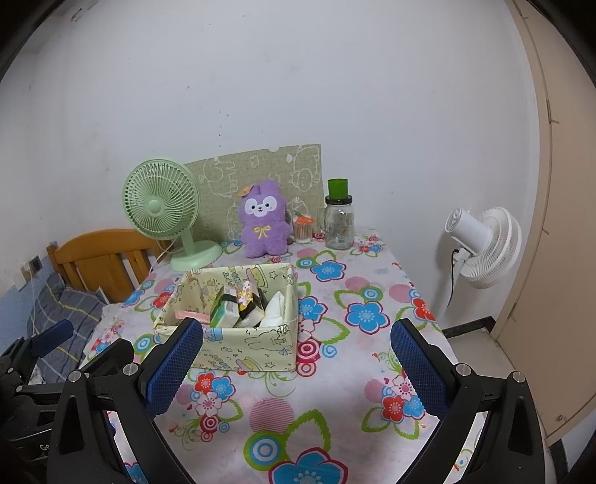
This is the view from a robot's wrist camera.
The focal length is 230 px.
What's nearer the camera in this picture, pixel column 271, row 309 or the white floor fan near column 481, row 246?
pixel column 271, row 309

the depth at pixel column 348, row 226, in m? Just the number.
0.592

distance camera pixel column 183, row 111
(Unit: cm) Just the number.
55.6

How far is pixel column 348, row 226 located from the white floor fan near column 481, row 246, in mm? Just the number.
452

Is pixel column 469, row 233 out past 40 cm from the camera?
Yes

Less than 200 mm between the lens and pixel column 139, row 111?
No

